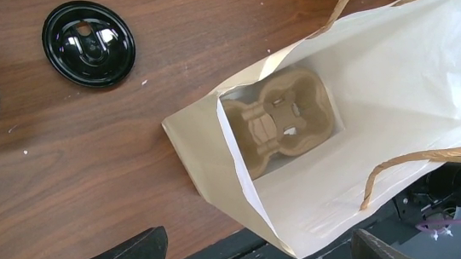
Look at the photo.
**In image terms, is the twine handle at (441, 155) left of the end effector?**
No.

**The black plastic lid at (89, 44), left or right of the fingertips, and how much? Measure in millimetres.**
Left: 199 millimetres.

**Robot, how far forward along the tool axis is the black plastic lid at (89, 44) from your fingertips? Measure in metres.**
Approximately 0.279 metres.

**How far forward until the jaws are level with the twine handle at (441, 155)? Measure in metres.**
Approximately 0.030 metres.

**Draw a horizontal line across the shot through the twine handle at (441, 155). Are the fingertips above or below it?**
Below.

